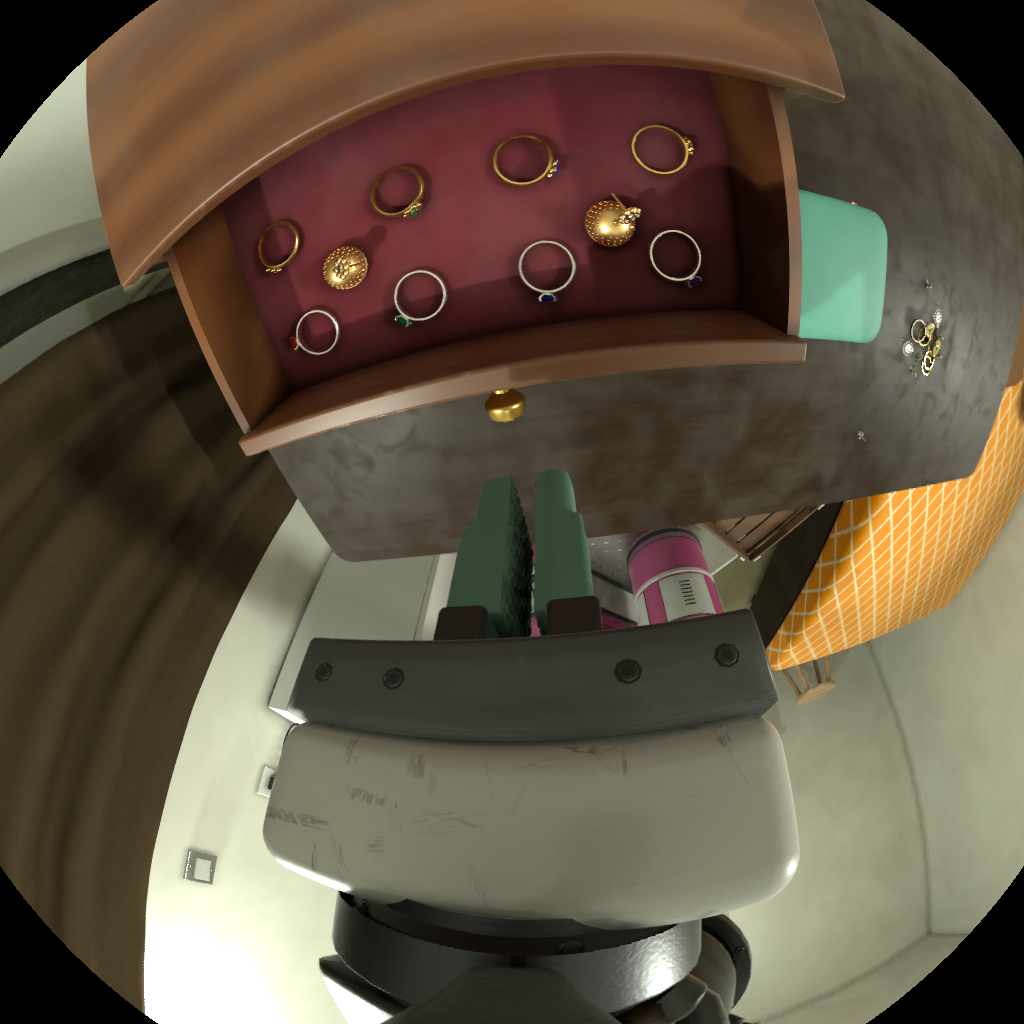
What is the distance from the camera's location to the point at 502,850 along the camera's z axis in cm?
3.8

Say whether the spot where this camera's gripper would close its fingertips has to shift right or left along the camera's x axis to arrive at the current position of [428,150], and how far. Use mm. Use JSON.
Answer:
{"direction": "left", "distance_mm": 36}

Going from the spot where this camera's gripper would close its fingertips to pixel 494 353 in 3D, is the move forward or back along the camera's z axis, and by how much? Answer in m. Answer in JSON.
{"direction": "back", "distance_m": 0.023}

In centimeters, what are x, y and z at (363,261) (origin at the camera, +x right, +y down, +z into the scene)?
(-5.3, -9.0, 10.6)

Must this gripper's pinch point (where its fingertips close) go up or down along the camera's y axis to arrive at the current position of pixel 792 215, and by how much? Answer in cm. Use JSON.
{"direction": "up", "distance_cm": 8.6}

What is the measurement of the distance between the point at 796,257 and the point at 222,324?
0.643 feet

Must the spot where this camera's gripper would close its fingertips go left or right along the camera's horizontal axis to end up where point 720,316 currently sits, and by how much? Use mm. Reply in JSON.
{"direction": "right", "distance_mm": 66}

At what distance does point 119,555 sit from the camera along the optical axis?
0.40 meters

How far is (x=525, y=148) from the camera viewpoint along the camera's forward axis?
0.08m

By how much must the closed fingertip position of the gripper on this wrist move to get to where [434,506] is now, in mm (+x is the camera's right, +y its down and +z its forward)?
(-78, -6, 204)

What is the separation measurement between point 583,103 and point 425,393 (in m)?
0.12

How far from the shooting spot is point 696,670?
5.4cm

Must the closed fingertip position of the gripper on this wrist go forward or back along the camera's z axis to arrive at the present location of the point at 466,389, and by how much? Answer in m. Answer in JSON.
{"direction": "back", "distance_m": 0.028}

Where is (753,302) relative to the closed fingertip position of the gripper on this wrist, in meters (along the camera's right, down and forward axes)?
(0.078, -0.076, -0.031)

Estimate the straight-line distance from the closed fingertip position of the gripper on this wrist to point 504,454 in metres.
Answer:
0.17

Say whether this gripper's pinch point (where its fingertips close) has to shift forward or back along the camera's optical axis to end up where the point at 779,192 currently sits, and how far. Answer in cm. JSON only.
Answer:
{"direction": "back", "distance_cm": 7.2}

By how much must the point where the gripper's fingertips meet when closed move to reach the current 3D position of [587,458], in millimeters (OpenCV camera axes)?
(52, -44, 162)

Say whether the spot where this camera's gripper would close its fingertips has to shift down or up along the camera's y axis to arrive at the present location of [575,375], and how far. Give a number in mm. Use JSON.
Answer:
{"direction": "up", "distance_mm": 39}

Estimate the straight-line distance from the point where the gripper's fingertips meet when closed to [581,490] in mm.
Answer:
191

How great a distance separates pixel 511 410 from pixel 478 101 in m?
0.11
